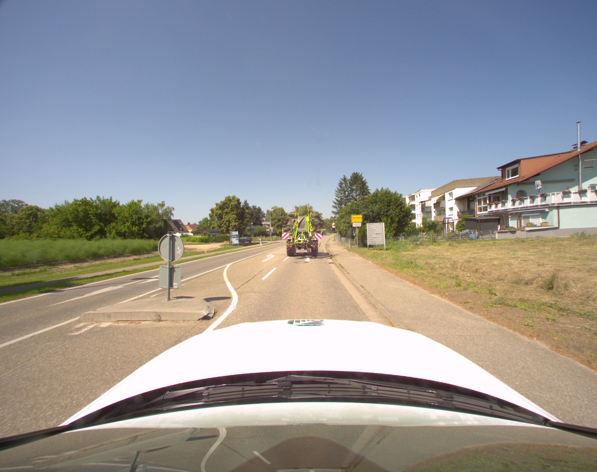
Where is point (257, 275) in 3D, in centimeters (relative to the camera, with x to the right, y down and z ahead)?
(-177, 159, 877)

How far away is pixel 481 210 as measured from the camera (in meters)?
31.3

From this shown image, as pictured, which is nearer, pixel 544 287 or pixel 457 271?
pixel 544 287

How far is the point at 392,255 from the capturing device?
1425cm

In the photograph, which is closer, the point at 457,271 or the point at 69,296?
the point at 69,296

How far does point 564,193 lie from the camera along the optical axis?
19164mm

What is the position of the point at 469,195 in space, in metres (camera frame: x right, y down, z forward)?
(24.69, -5.78, 33.09)

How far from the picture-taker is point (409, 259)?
11822mm

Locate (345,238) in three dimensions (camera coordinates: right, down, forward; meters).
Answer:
(4.92, 0.43, 25.92)

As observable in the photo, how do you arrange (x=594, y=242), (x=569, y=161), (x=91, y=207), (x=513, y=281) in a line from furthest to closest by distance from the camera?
1. (x=91, y=207)
2. (x=569, y=161)
3. (x=594, y=242)
4. (x=513, y=281)

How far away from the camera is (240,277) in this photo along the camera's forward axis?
8.43 metres

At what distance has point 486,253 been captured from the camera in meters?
13.0

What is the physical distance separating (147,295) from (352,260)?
9616 millimetres

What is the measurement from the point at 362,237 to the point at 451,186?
1149 inches

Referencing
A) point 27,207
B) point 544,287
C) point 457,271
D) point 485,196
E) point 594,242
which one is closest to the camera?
point 544,287

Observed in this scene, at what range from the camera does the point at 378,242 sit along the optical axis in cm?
1858

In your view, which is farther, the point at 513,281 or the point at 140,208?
the point at 140,208

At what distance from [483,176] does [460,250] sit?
1174 inches

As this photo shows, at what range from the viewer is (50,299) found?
18.9ft

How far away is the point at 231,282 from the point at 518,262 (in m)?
12.0

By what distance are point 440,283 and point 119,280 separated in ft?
34.9

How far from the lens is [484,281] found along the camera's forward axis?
233 inches

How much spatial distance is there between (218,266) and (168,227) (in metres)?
61.5
